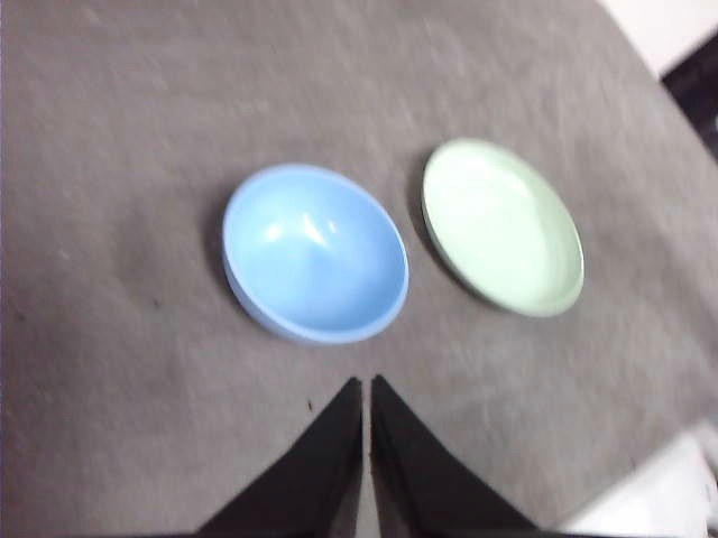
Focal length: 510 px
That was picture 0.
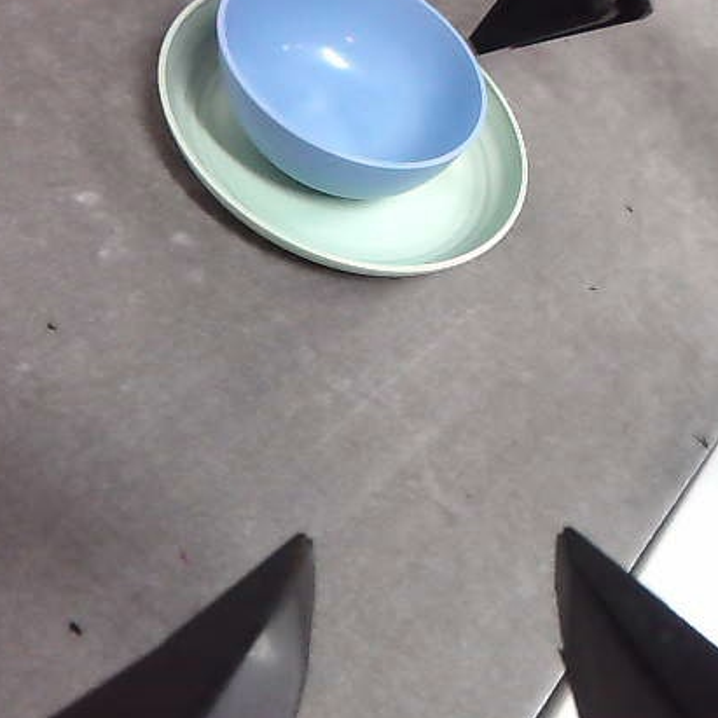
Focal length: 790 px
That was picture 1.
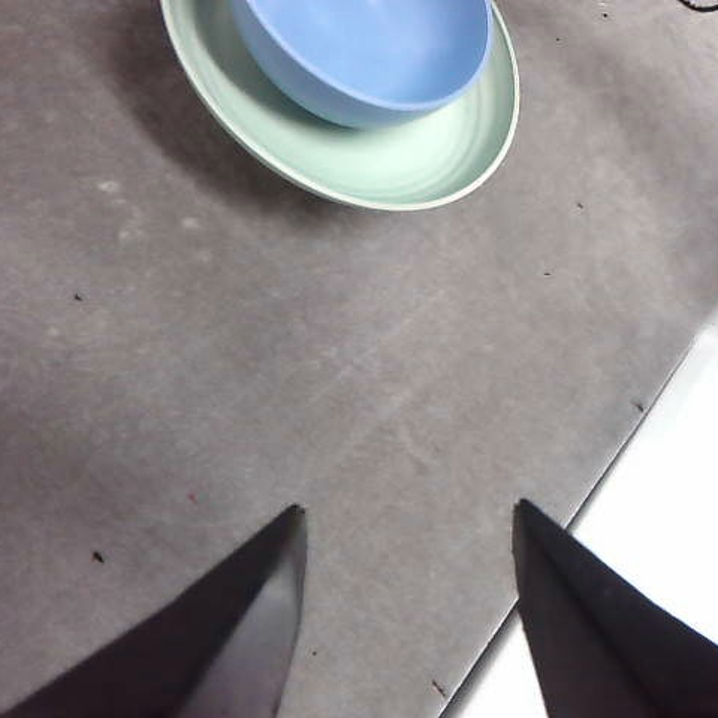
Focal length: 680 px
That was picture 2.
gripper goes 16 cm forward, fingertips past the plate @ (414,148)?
nope
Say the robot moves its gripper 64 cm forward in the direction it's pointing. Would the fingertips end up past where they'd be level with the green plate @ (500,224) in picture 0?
yep
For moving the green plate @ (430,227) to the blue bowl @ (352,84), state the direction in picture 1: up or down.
up
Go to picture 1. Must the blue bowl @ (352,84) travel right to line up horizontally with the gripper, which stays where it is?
yep
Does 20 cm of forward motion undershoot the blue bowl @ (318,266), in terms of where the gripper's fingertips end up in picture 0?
yep
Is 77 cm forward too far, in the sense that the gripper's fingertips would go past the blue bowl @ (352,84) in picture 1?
yep
